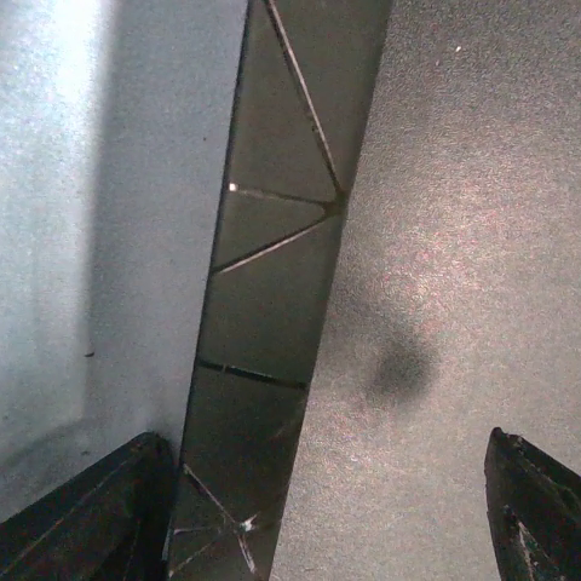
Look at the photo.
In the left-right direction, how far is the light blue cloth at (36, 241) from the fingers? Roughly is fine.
Roughly 2 in left for the light blue cloth at (36, 241).
